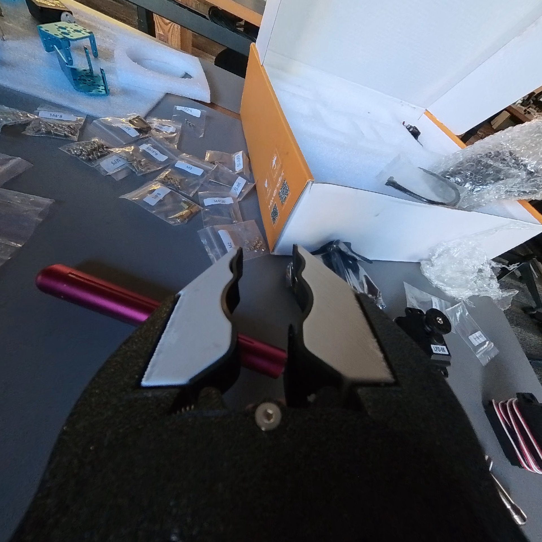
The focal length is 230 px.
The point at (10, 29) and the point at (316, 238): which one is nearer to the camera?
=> the point at (316, 238)
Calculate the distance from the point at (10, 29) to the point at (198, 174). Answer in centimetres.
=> around 31.8 centimetres
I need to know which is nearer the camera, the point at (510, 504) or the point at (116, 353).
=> the point at (116, 353)
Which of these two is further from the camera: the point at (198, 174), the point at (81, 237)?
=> the point at (198, 174)
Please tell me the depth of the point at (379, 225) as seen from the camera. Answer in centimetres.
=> around 21.2 centimetres
